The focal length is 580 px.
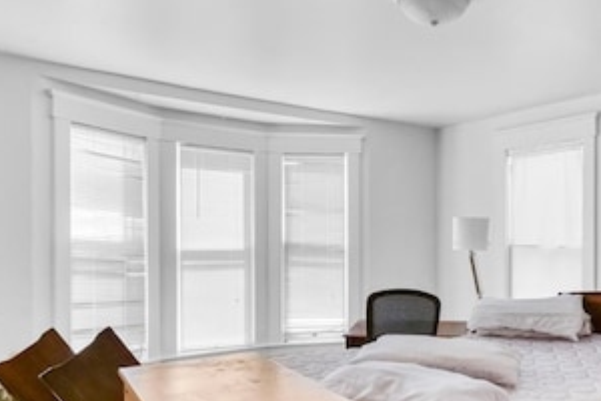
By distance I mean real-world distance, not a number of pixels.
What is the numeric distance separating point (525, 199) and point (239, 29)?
2.79 m

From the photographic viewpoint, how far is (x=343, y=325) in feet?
17.7

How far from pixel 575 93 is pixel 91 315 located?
3.83 meters

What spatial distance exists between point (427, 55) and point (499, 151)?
71.4 inches

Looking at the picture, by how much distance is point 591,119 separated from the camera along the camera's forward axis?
4.03m

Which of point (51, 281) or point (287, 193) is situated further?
point (287, 193)

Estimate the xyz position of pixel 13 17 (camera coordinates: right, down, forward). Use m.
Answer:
(-1.38, -0.91, 3.38)

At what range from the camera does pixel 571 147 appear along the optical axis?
425 cm

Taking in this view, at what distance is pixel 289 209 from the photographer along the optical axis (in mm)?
5447

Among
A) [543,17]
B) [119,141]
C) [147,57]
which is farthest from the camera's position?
[119,141]

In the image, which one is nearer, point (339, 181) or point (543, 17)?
point (543, 17)

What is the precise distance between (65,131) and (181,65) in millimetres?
871

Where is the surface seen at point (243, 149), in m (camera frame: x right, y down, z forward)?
(-0.44, -0.43, 5.30)

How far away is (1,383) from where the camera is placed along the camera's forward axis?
2435 mm

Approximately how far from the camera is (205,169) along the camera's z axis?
5.19 metres

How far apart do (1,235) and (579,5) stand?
3.54 m

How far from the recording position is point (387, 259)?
5.49m

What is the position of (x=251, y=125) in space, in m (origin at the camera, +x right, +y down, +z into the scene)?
(-0.37, -0.65, 5.36)

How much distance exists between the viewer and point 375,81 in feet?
13.5

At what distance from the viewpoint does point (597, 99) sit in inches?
160

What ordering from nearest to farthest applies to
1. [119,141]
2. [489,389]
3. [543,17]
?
[489,389] < [543,17] < [119,141]

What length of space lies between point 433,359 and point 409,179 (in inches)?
142

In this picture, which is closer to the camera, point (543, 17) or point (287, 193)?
point (543, 17)
